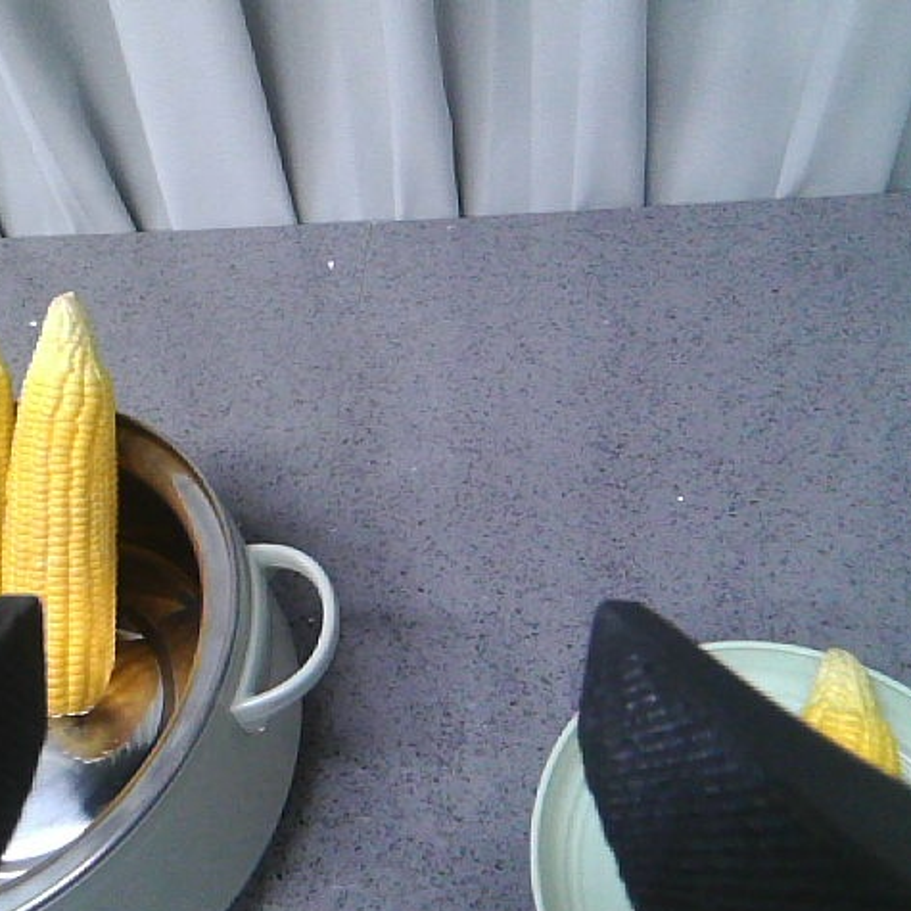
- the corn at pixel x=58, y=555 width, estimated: 1.8 in.
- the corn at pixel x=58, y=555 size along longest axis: 7.0 in.
